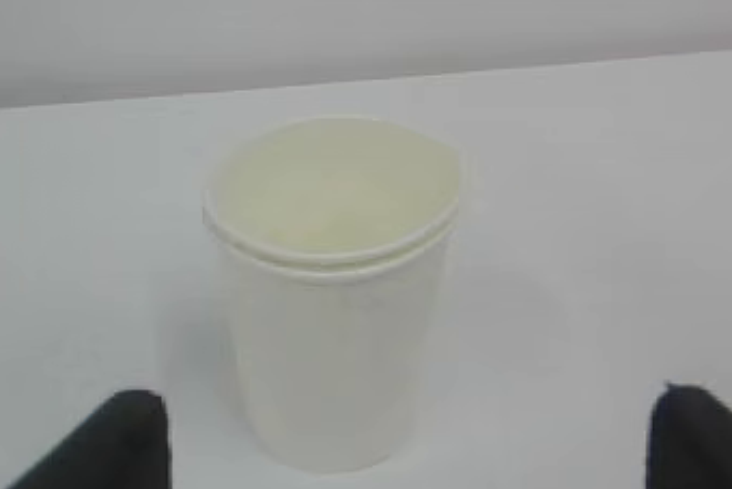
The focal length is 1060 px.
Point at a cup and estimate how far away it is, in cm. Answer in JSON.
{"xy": [330, 212], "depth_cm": 31.8}
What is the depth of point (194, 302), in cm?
37.5
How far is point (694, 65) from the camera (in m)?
0.557
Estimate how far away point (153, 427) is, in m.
0.111
